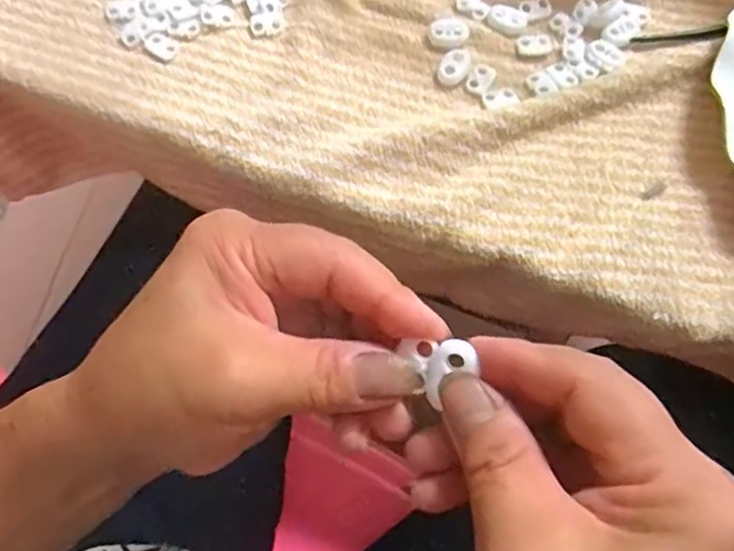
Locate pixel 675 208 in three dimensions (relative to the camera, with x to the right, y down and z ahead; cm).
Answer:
(15.7, -3.4, 33.1)

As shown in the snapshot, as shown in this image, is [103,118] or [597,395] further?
[103,118]

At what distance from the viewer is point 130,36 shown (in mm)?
366

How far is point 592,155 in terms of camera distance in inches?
13.49

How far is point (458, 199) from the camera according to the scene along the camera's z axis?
0.328 m

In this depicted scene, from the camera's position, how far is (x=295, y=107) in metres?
0.348

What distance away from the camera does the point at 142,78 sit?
35.8 cm

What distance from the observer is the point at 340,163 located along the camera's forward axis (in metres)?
0.334

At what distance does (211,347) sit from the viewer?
181 mm

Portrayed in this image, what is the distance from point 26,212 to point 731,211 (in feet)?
2.777

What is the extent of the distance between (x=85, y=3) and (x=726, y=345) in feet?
1.278

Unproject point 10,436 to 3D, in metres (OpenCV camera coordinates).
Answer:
(-0.116, 0.052, 0.211)

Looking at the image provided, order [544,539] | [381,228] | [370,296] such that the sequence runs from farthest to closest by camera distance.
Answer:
[381,228] > [370,296] > [544,539]

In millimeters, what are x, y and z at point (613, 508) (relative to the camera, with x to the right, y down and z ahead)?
(60, 57, 159)

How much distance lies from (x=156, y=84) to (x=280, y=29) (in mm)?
75

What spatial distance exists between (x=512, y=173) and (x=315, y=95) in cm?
11.3

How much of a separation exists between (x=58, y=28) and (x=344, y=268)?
0.279 metres

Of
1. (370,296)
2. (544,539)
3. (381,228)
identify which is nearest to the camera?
(544,539)

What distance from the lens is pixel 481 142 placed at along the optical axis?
33.8 centimetres

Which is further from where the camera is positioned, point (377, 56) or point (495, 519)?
point (377, 56)

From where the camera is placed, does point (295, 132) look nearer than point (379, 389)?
No

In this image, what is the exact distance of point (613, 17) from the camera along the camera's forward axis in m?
0.370

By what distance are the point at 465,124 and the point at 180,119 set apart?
5.91 inches
